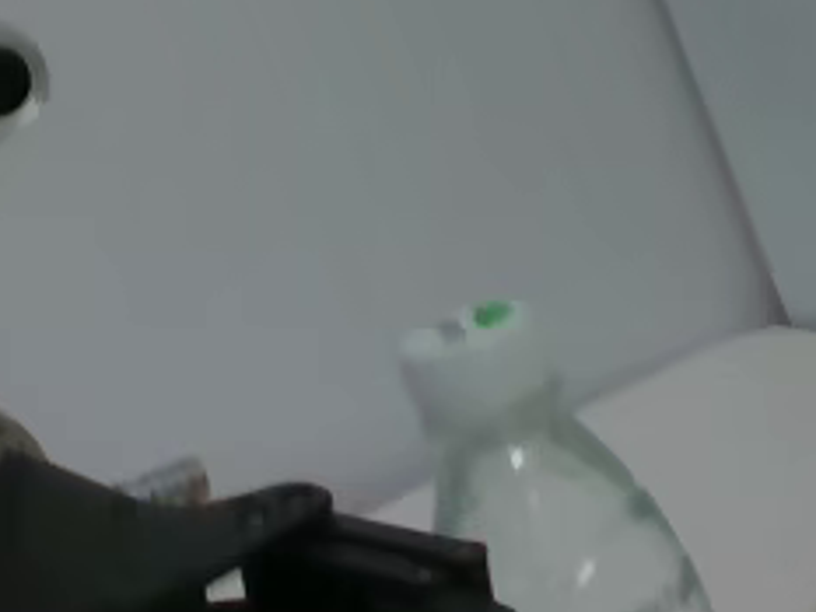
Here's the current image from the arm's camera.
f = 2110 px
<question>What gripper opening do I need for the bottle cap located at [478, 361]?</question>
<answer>0.030 m.</answer>
